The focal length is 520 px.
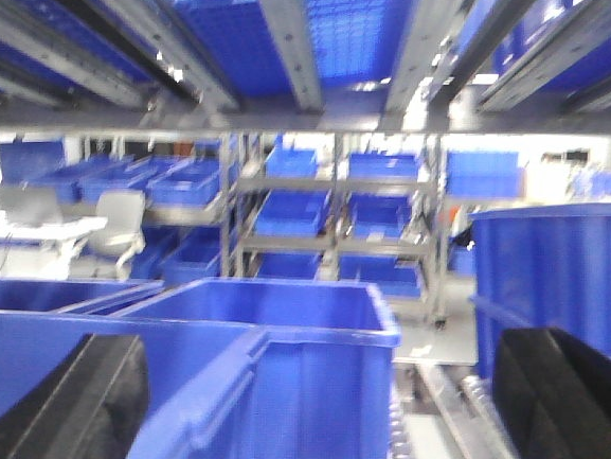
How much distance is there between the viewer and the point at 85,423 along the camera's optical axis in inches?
3.72

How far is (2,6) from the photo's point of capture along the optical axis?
1.844 ft

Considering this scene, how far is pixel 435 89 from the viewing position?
0.926 m

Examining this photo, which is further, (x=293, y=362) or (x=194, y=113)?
(x=194, y=113)

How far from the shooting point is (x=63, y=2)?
0.562 metres

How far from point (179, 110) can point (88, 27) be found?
397mm

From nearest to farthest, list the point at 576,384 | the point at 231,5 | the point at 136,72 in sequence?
the point at 576,384, the point at 231,5, the point at 136,72

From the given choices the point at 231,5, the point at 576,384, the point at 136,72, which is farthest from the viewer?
the point at 136,72

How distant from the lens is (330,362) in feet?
1.971

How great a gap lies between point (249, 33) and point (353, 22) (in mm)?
134

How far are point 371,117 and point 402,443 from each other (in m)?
0.580

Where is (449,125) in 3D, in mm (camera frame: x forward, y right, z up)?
(999, 275, 199)

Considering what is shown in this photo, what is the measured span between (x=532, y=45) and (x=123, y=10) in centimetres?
51.2

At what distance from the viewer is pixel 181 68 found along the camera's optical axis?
0.721 m

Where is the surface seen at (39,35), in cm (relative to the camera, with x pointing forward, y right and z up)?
(64.0, -32.3, 23.6)

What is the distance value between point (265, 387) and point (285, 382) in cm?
2.4

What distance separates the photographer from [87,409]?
0.318 feet

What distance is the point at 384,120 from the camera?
1.000m

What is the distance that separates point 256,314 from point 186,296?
0.158m

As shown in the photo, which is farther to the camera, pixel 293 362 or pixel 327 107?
pixel 327 107

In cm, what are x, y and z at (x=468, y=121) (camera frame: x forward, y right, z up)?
(99.8, 31.1, 20.7)

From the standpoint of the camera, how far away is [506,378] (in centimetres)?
11.1

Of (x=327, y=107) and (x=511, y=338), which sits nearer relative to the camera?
(x=511, y=338)
